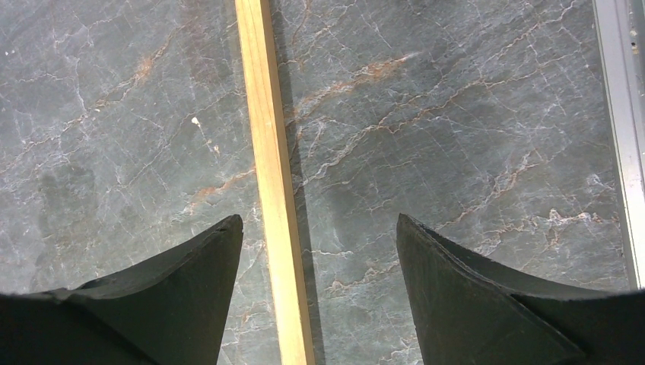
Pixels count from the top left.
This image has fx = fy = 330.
Estimate how far the wooden rail located at [274, 190] lies from the spot at pixel [115, 183] in the physical scene.
Answer:
approximately 5.2 inches
Which sits closer to the camera, the spot at pixel [166, 272] or the wooden rail located at [274, 190], in this frame?
Answer:
the spot at pixel [166, 272]
How far are the spot at pixel [576, 152] and the spot at pixel [514, 29] from each other?
Answer:
approximately 2.8 inches
Work out how far the spot at pixel [282, 221] is from the spot at pixel [291, 89].
Answer:
approximately 3.2 inches
dist the spot at pixel [359, 168] to the spot at pixel [166, 272]?
Answer:
approximately 5.2 inches
